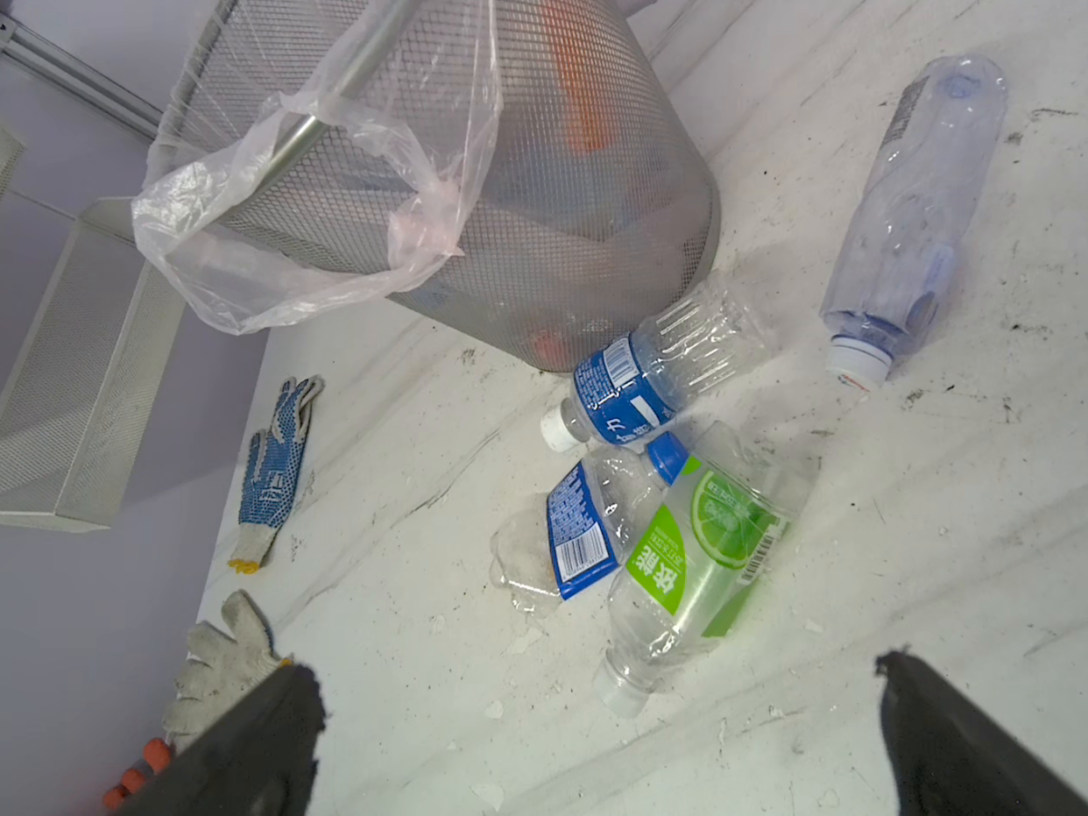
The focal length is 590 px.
Q1. Reading the photo row by row from the top, which of the pale bluish bottle located at (895,265) or the blue-dotted glove located at (277,447) would you reach first?
A. the blue-dotted glove
B. the pale bluish bottle
A1. B

Q2. If the blue-dotted glove located at (277,447) had been mistakenly moved to exactly where the pale bluish bottle located at (895,265) is, which way would it need to go back in the image, left or right?
A. right
B. left
A2. B

Q3. A person faces the camera. To push the blue-dotted glove located at (277,447) toward the white cap located at (860,363), which way should they slide it, their right or left?
A. left
B. right
A3. A

Q4. Would an on-camera flash light the blue-dotted glove located at (277,447) less strongly than the pale bluish bottle located at (895,265)?
A. no
B. yes
A4. B

